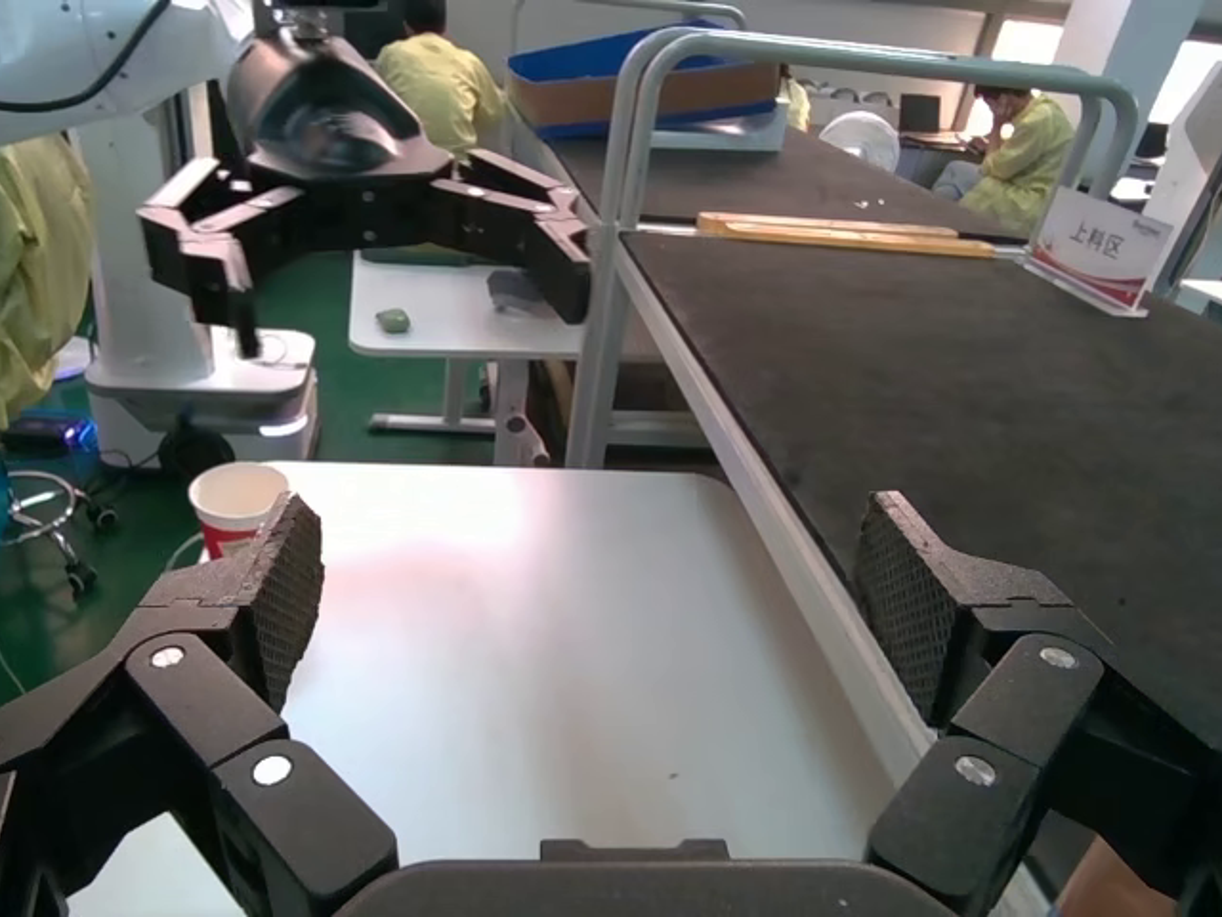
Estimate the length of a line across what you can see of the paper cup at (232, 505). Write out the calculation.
Actual span ≈ 7.9 cm
Edges: (198, 520), (286, 483)
Span in the image = √((286 − 198)² + (520 − 483)²) = 95 px
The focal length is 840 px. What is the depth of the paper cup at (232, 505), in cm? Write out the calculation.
Depth = focal length × actual span / span in the image = 840 × 7.9 / 95 = 69.9 cm
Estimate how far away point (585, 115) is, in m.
1.63
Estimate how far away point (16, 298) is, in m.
1.50
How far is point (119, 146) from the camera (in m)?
1.82
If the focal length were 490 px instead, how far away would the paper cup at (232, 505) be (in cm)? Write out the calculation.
Depth = focal length × actual span / span in the image = 490 × 7.9 / 95 = 40.7 cm
